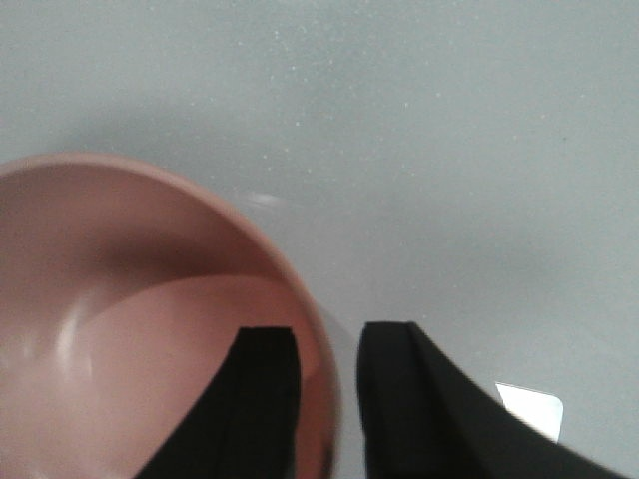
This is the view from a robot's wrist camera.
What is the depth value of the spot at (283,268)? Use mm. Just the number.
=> 160
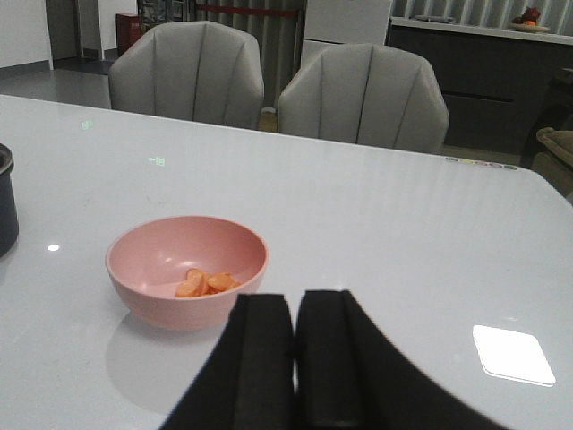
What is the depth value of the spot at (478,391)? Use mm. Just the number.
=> 347
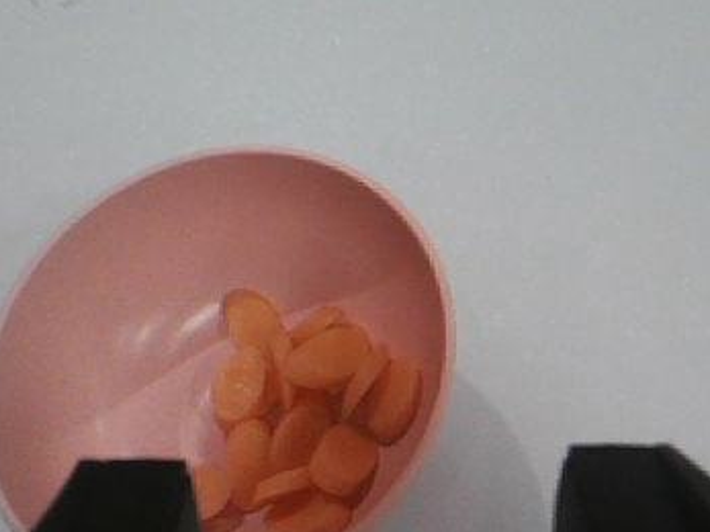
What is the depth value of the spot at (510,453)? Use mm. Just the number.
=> 311
